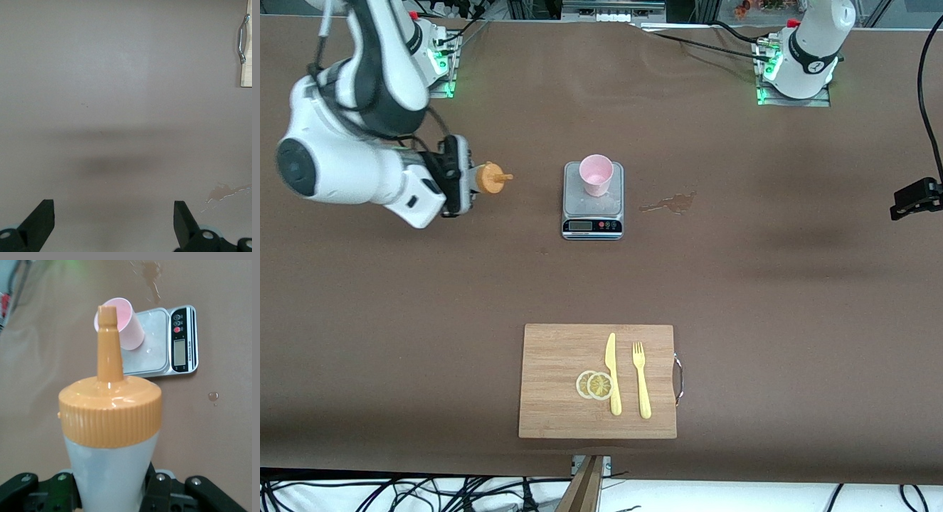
**Question:** I want to know how far point x=201, y=320 is from the camera. Give it in centimetres.
**Answer:** Roughly 41.8 cm.

**Question:** Which one's nearer, point x=33, y=477 or the sauce bottle at x=108, y=455?
**Answer:** The sauce bottle at x=108, y=455 is closer.

**Question:** Need the farther of point x=85, y=496 and point x=204, y=305 from the camera.
**Answer:** Point x=204, y=305, by depth.

**Question:** How far from the camera would you say point x=16, y=402 is (centimetres)?
**Answer:** 61.1 cm, roughly.

**Question:** Which of these two is further from the camera: point x=152, y=403, point x=215, y=275?
**Answer:** That would be point x=215, y=275.

**Question:** How distant is point x=33, y=477 from the sauce bottle at x=108, y=455 (centimetres)?
**Answer:** It's about 5.2 cm.

**Question:** How distant is point x=16, y=402 from point x=201, y=320 (centimetres)?
**Answer:** About 55.0 cm, straight-line.

**Question:** Estimate, in the real 3D scene, the distance from point x=215, y=275 to point x=152, y=403. Give it in centimetres.
**Answer:** Looks like 44.5 cm.

